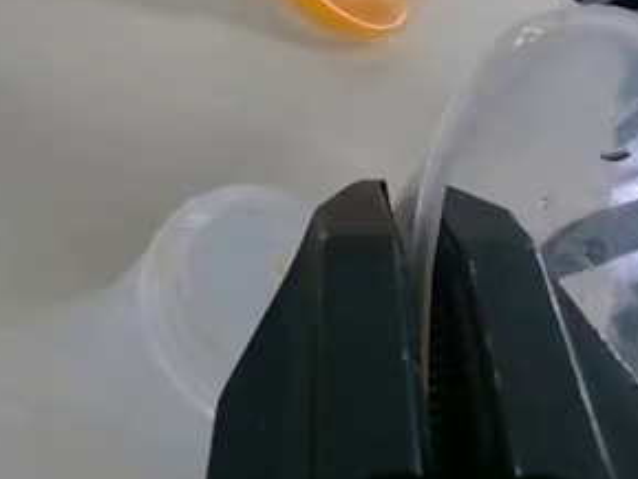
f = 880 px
I want to know how far the funnel near column 636, row 217 is from the camera.
0.142 metres.
How far does the camera sit from the spot at column 235, row 446?
0.065 metres.
Would you say the spot at column 619, row 58 or the spot at column 407, row 250 is farther from the camera?
The spot at column 619, row 58.
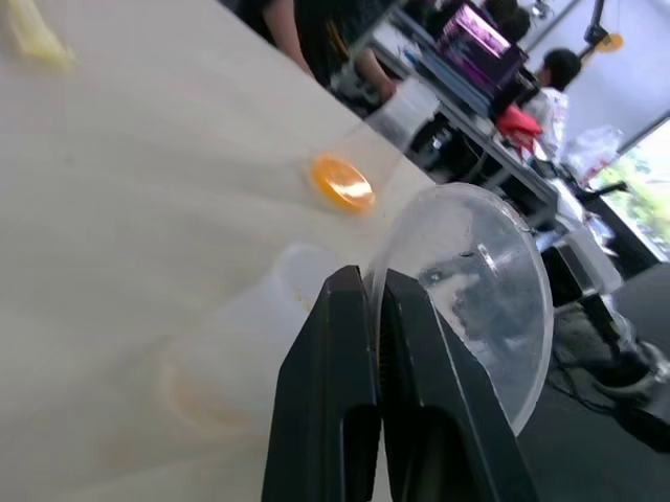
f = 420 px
I want to know how far the spot at column 548, row 325 is from the camera.
0.143 metres.
How far does the camera sit from the spot at column 473, row 380?
0.064 metres.
Would you say the spot at column 492, row 306 or the spot at column 659, row 403 is farther from the camera?
The spot at column 659, row 403.
